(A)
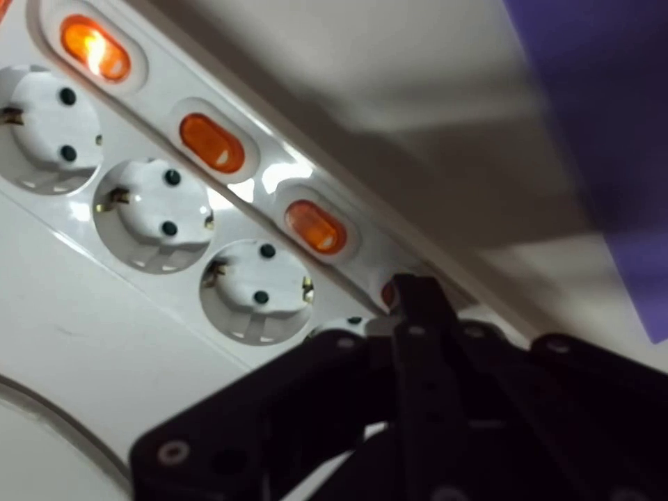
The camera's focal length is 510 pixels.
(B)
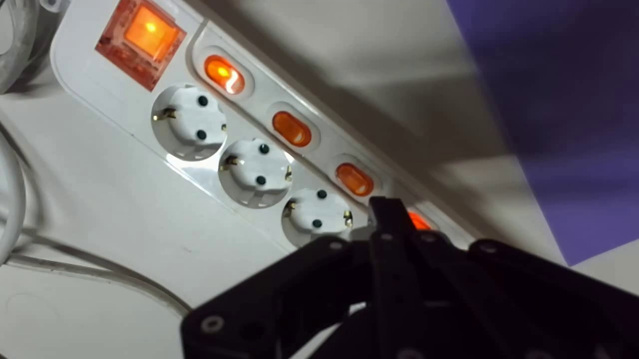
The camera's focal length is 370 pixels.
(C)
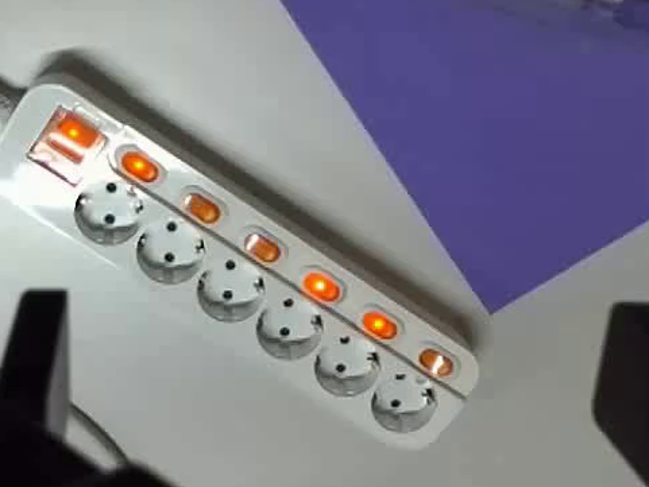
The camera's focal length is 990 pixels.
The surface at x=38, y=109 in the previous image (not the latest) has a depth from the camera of 232 mm.
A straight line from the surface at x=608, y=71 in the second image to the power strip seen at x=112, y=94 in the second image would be 261 mm long.
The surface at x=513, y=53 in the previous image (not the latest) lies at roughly 199 mm from the camera.
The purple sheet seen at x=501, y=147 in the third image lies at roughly 604 mm from the camera.
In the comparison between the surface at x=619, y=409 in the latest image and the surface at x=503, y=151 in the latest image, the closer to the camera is the surface at x=619, y=409 in the latest image.
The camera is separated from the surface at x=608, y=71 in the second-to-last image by 198 mm.
